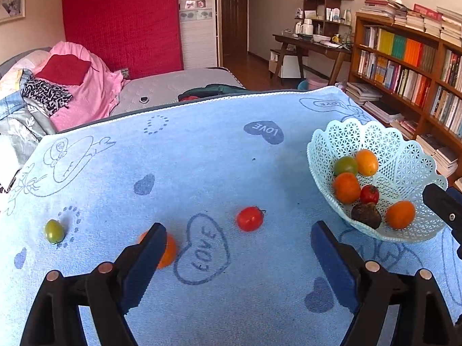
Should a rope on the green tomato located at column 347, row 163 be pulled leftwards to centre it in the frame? yes
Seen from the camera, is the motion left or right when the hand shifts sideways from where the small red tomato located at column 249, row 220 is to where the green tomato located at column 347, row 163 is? right
